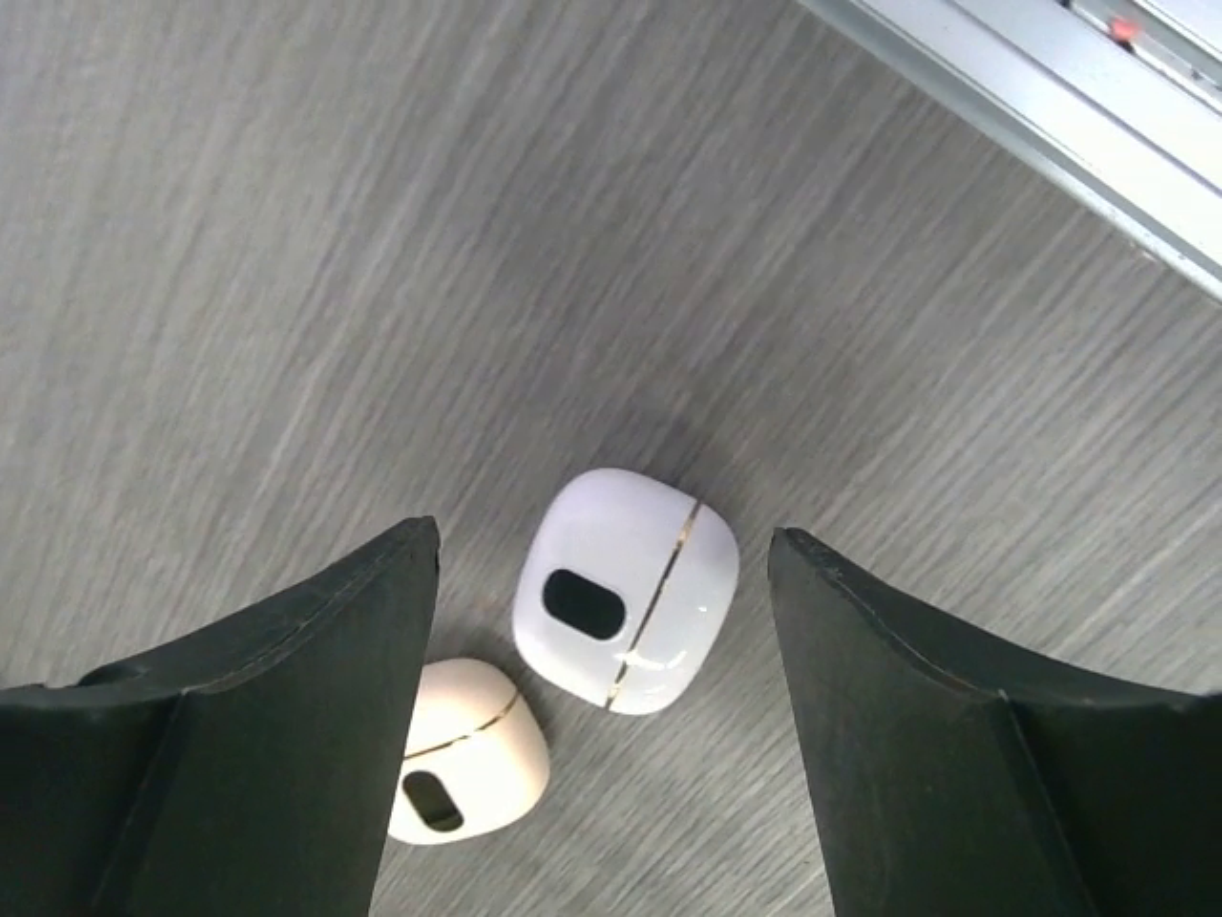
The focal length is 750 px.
Question: Tell me the width of the white charging case at pixel [631, 574] in the real world. I need it in cm. Roughly is fine.
Answer: 4 cm

Question: distance camera the white charging case at pixel [631, 574]
I need it in cm. Roughly is fine.
Answer: 15 cm

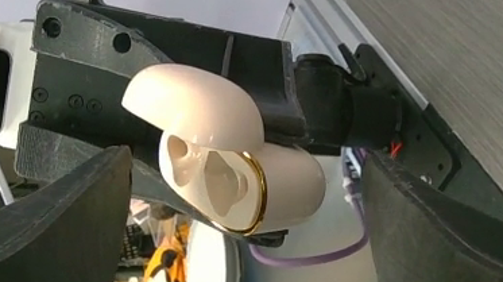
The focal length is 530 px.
Question: Tell me the width of the lid at pixel [190, 103] in the real world. I need it in cm. Roughly is fine.
Answer: 2 cm

Question: distance camera the lid at pixel [190, 103]
I need it in cm. Roughly is fine.
Answer: 13 cm

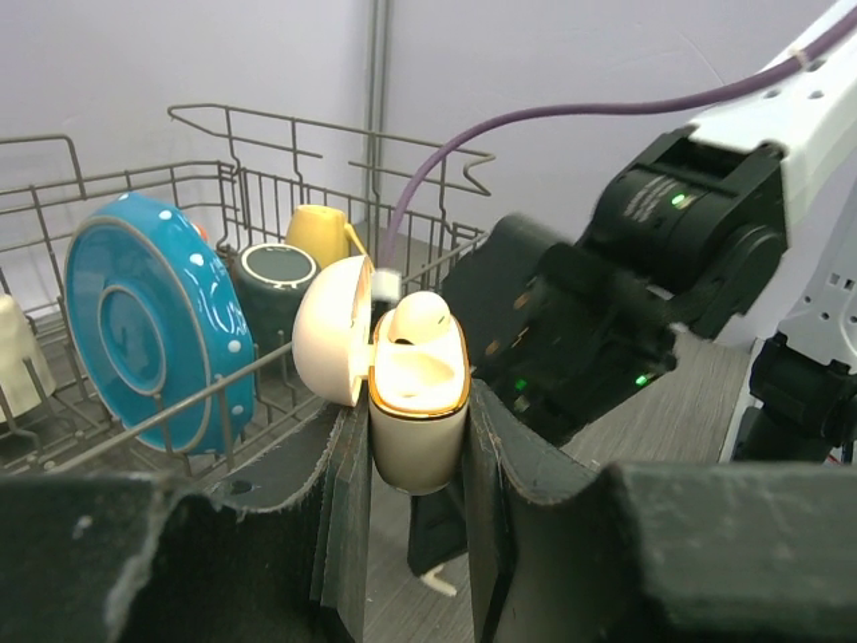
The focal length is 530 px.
Question: distance camera the blue plate
I need it in cm. Roughly is fine.
Answer: 33 cm

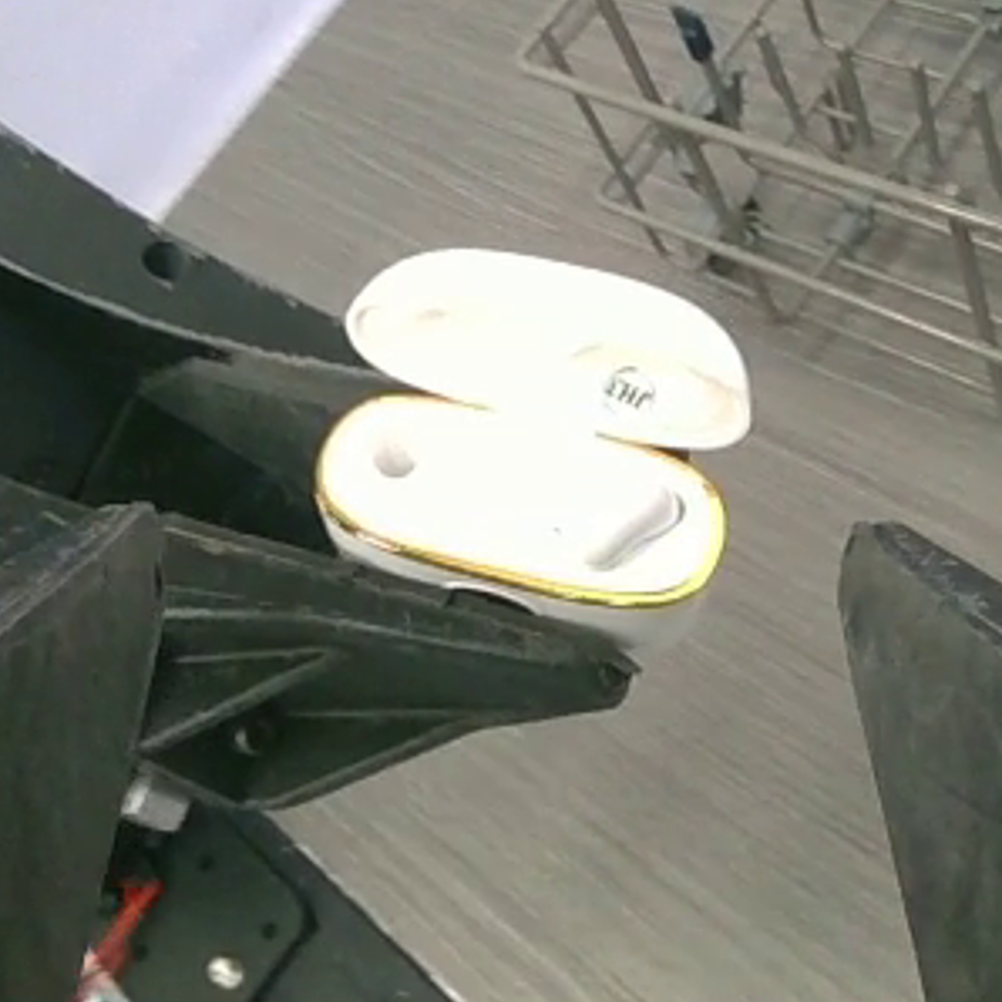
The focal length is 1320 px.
Question: distance camera the lid at pixel [539, 337]
I need it in cm. Roughly is fine.
Answer: 17 cm

